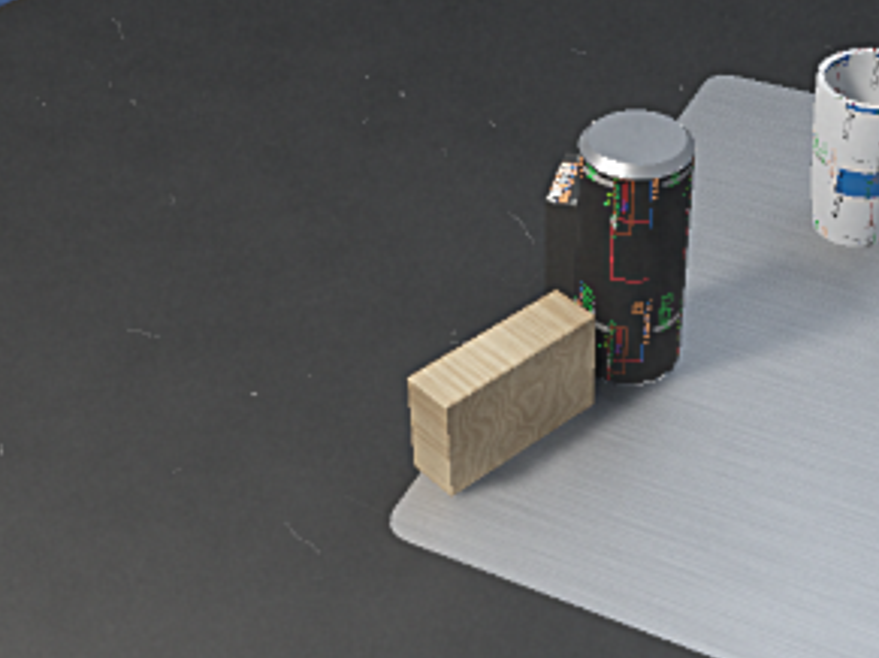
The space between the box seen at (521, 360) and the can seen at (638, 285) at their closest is 1 cm.
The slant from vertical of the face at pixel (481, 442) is 0 degrees.
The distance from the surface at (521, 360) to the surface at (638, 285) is 7 cm.
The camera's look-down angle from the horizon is 41 degrees.
